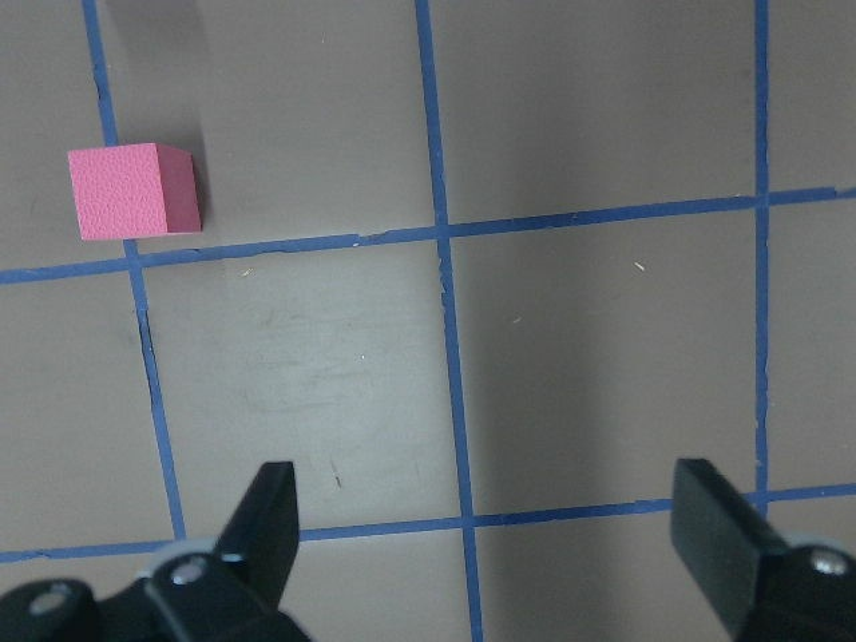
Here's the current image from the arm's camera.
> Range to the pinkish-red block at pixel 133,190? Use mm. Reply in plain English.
The distance from the camera to the pinkish-red block at pixel 133,190 is 412mm.
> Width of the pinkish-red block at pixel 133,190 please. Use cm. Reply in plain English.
The pinkish-red block at pixel 133,190 is roughly 8.1cm across.
